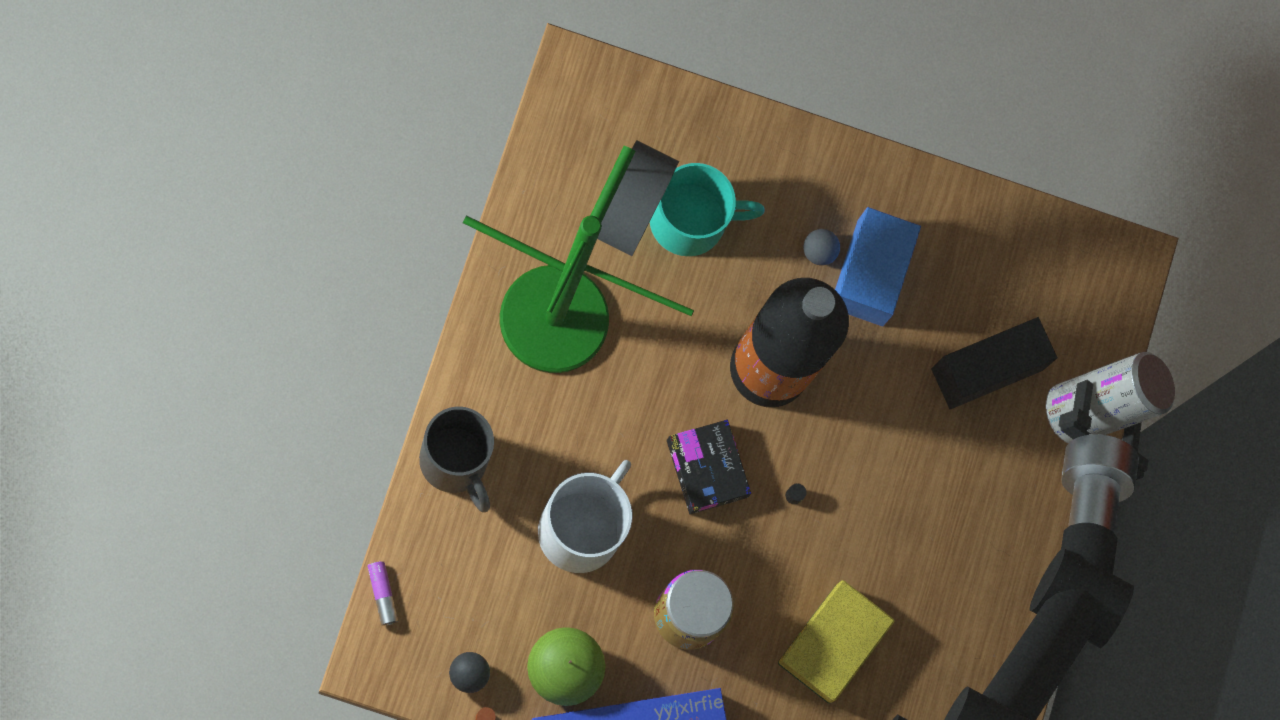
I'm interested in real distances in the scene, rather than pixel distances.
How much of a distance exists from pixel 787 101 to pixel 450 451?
127.5 centimetres

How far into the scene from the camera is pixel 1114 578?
294.2cm

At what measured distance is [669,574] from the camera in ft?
10.538

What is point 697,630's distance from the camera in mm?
3103

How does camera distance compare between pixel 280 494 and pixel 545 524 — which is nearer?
pixel 545 524

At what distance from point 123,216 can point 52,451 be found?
13.50 inches

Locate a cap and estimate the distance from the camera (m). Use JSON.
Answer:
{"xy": [795, 493], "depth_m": 3.223}

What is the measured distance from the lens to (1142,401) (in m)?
3.021

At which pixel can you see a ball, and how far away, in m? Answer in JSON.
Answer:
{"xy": [821, 247], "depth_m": 3.268}

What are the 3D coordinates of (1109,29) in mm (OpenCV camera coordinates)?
(686, -483, 4401)

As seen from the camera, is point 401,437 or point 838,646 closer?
point 838,646

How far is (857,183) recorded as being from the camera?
3330mm

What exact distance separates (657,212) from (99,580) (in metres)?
1.206

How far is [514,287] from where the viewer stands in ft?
10.645

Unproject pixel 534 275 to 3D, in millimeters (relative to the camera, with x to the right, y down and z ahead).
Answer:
(-114, -91, 3250)

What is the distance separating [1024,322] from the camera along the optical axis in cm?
324.8

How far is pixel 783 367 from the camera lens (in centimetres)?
307.9

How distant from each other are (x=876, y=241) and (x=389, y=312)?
1.111 m
